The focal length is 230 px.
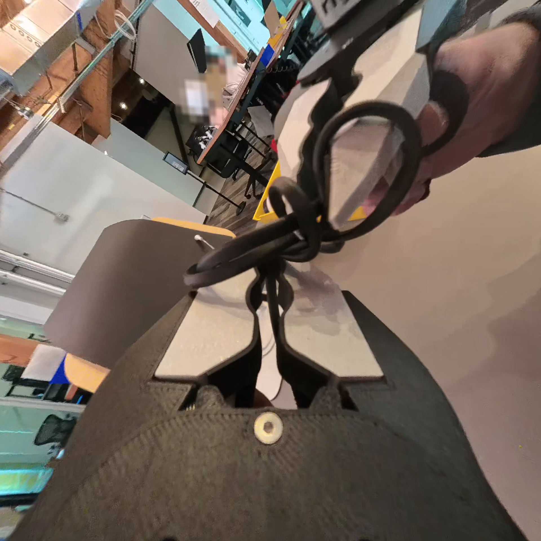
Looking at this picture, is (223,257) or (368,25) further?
(368,25)

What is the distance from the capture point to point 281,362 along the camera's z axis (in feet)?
0.247

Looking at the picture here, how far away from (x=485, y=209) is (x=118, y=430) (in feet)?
1.288

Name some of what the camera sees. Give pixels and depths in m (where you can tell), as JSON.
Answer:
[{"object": "beige table", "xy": [439, 292], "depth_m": 0.280}, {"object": "coiled black cable", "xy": [292, 243]}]

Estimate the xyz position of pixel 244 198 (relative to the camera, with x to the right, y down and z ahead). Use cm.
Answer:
(-40.9, -114.2, 359.9)

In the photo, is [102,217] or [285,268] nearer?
[285,268]

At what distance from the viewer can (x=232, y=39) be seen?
139.28 inches

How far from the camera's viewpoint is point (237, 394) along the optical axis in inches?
8.99

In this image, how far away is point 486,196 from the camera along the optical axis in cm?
28.5

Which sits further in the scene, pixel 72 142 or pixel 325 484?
pixel 72 142

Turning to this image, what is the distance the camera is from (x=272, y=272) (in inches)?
4.48

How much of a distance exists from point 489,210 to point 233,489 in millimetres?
377

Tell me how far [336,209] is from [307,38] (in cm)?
491.6

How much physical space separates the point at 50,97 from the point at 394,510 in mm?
5355

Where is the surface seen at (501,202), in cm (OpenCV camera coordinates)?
(27.4, -8.1, 26.9)

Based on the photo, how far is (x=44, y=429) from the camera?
4211mm

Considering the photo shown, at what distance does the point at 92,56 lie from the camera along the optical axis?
13.665ft

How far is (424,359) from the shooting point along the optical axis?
26.2 centimetres
